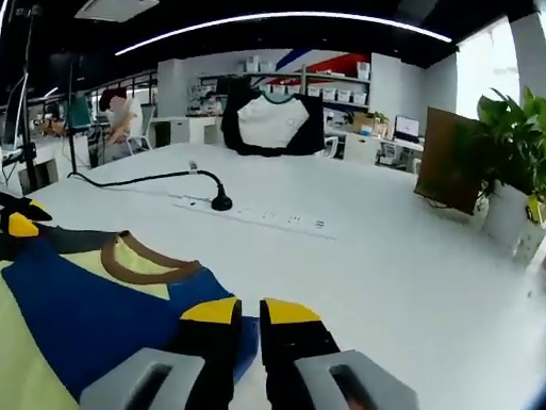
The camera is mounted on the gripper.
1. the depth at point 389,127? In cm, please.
250.1 cm.
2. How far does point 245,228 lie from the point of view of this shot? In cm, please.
32.8 cm.
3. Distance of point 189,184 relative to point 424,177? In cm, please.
63.7 cm.
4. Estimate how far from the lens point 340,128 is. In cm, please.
289.7 cm.
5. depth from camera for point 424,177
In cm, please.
54.9 cm.
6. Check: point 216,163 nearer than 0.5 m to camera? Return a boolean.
False
